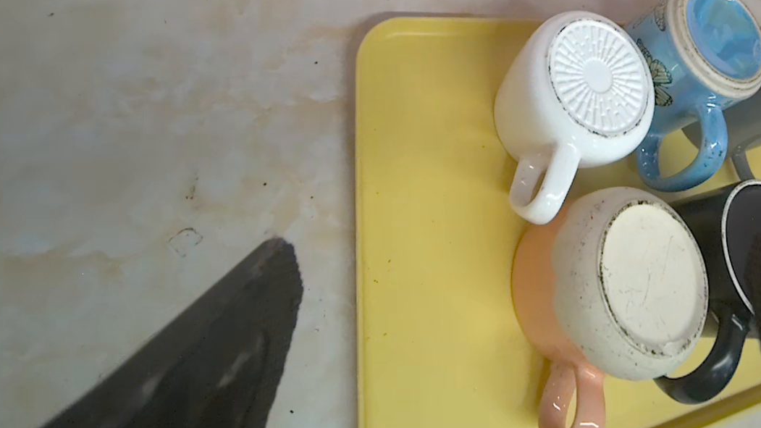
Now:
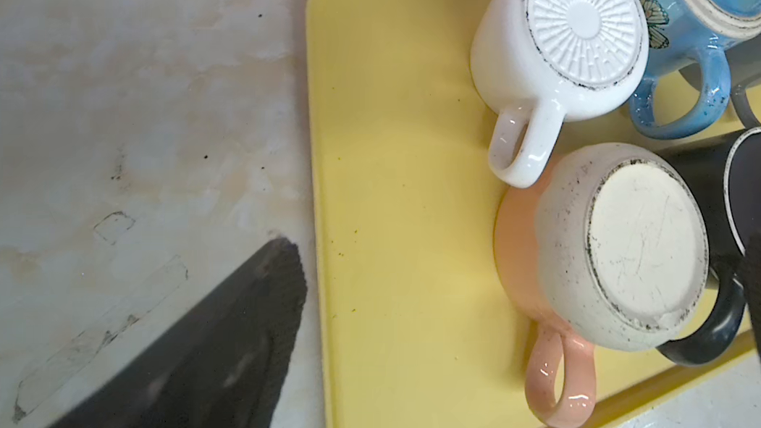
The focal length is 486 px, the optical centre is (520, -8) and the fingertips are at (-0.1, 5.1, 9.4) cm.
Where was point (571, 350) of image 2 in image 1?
[583, 381]
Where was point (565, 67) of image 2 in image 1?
[581, 116]
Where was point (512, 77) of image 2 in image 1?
[534, 124]
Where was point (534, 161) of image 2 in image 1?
[551, 200]
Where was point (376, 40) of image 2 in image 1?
[414, 88]
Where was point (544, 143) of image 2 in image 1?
[561, 184]
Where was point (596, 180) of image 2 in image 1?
[607, 216]
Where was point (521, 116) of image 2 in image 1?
[540, 162]
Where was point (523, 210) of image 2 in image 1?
[540, 247]
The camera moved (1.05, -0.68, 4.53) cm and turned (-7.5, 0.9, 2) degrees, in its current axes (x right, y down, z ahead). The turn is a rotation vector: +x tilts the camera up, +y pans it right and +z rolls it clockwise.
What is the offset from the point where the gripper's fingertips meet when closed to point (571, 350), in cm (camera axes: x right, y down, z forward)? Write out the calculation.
Match in image 1: (583, 381)
Lens distortion: small
Corrected for the turn = (583, 381) rotated by (7.5, -0.9, -2) degrees = (581, 283)
Disparity in y = 283 - 350 = -67 px
Pixels from centre = 283 - (-8) = 291 px
Depth = (focal length × move down - pixels from centre × move ahead) / disparity = (486 × (-0.68) - 291 × 4.53) / (-67) = (-330.48 - 1318.23) / (-67) = -1648.71 / (-67) = 24.6 cm
Right of the camera ≈ 2.6 cm
Down from the camera ≈ 17.0 cm
Offset = (right, down, depth) - fingertips = (2.6, 17.0, 24.6) - (-0.1, 5.1, 9.4) = (2.7, 11.9, 15.2) cm
Would the fingertips close on that exact spot? no
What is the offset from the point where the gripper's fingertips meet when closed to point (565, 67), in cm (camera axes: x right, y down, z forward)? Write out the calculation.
Match in image 1: (581, 116)
Lens distortion: small, but non-square pixels can throw off triangulation
Depth by eye ≈ 25.2 cm
Right of the camera ≈ 2.3 cm
Down from the camera ≈ 3.6 cm
Offset = (right, down, depth) - fingertips = (2.3, 3.6, 25.2) - (-0.1, 5.1, 9.4) = (2.4, -1.5, 15.8) cm
Would the fingertips close on that exact spot? no
